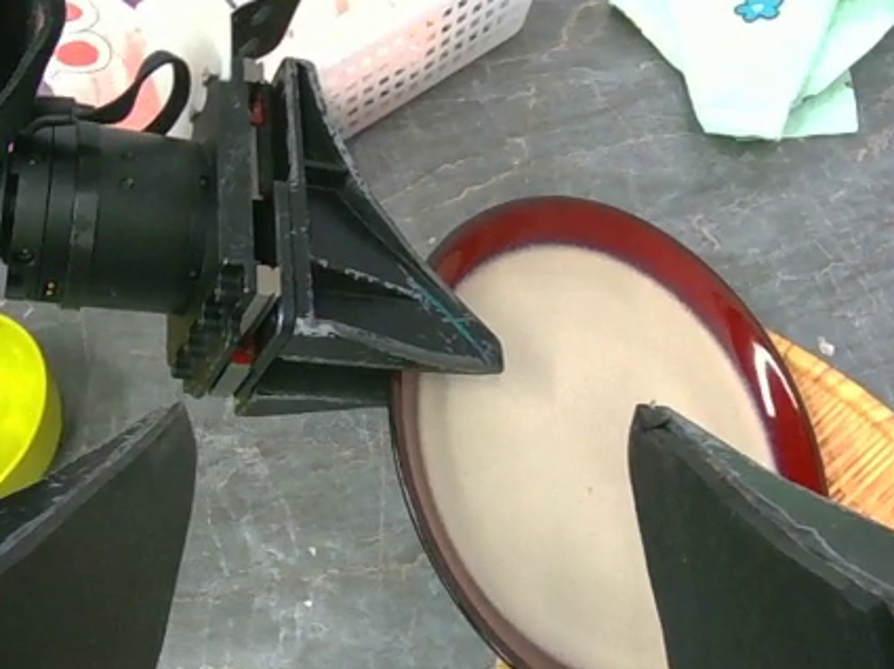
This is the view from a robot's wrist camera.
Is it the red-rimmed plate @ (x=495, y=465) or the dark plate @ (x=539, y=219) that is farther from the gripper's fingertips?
The dark plate
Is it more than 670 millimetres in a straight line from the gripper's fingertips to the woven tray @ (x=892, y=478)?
No
